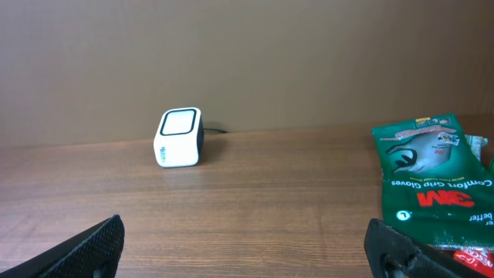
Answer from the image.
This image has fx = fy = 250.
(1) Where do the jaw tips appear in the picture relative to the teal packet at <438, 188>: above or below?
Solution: below
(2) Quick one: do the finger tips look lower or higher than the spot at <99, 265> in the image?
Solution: higher
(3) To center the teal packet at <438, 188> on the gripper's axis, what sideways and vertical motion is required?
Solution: 26.7 cm to the right, 13.6 cm down
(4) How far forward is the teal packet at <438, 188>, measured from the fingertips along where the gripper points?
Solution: 21.4 cm
